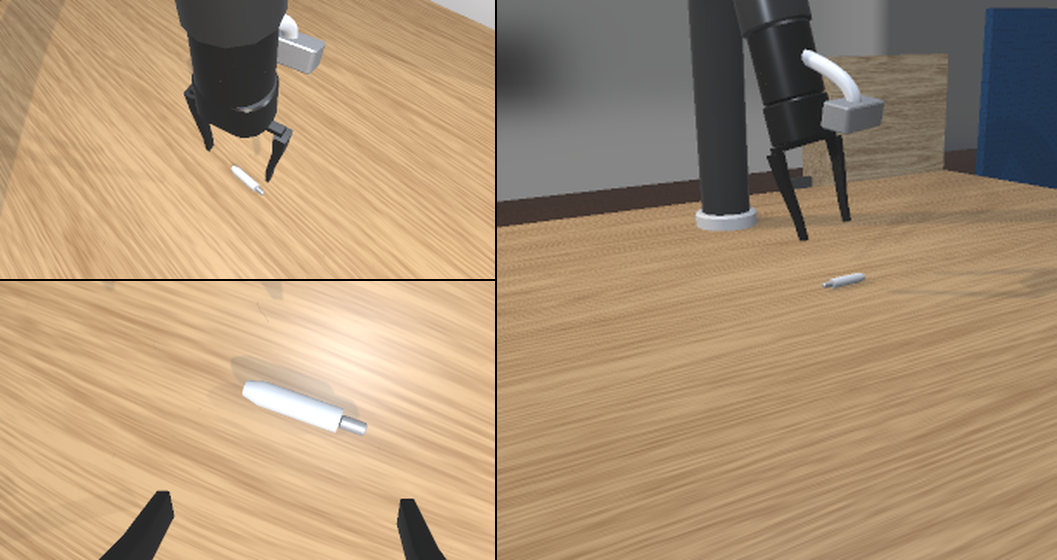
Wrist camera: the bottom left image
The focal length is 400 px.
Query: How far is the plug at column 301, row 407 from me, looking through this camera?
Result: It's 15.2cm away.
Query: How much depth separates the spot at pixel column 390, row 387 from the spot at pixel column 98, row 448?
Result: Around 4.1cm deeper.
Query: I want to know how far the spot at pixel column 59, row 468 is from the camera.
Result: The spot at pixel column 59, row 468 sits about 20.2cm away.
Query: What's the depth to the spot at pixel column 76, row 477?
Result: Somewhere near 19.9cm.
